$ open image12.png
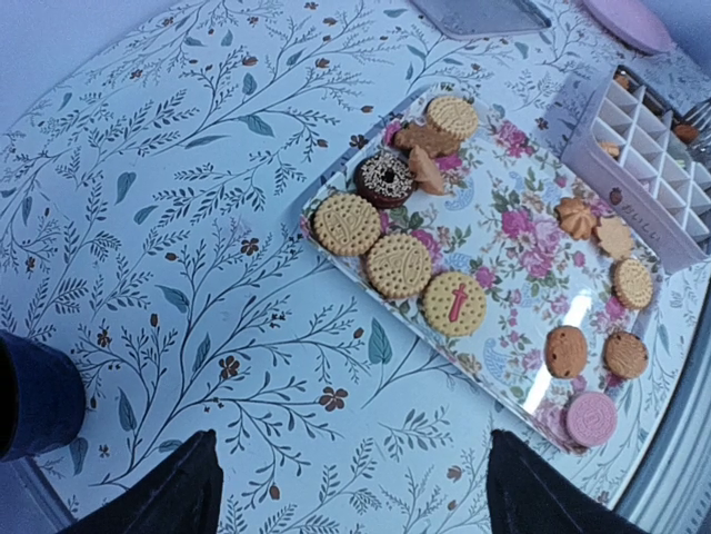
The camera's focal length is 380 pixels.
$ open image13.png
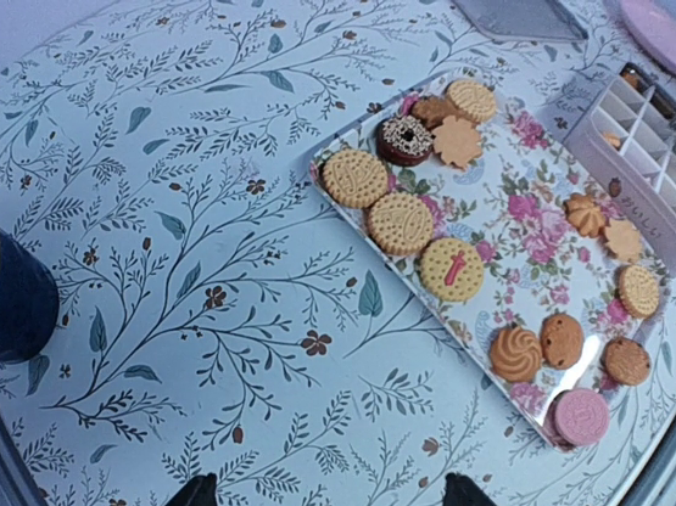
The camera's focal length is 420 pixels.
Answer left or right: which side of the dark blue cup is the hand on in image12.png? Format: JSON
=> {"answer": "right"}
